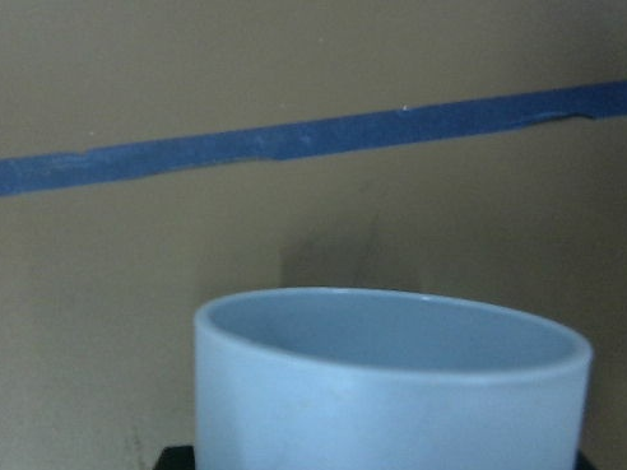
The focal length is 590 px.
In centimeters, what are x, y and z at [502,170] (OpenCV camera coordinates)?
(5.4, -1.9, 17.0)

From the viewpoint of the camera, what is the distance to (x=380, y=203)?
16.8 cm

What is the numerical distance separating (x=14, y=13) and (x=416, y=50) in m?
0.11

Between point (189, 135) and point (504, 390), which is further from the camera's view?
point (189, 135)

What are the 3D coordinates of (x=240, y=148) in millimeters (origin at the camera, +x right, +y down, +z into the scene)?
(-21, -24, 167)

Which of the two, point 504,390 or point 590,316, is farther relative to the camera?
point 590,316

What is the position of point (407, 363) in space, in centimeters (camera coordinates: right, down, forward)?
(2.3, 3.2, 14.7)

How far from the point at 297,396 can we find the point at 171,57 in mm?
109

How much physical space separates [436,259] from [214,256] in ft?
0.21

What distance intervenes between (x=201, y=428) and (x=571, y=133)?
129 mm

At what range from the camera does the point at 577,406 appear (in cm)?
12.6

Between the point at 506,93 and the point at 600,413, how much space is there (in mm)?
96

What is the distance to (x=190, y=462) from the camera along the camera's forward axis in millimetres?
139

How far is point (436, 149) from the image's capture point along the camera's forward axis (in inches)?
6.67

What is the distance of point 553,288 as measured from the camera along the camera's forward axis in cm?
16.9

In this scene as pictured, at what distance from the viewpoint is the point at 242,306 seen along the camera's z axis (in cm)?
15.2

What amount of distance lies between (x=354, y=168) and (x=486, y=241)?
4.3 cm

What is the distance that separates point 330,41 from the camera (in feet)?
0.56

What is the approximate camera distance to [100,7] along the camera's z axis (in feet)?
0.55

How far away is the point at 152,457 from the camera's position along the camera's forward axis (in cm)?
16.4
